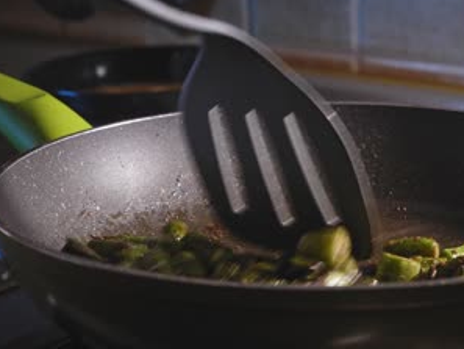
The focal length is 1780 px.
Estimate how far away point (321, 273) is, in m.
1.047
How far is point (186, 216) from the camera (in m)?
1.182
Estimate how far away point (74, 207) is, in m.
1.118
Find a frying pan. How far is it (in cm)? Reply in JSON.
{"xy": [116, 80], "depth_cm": 154.2}
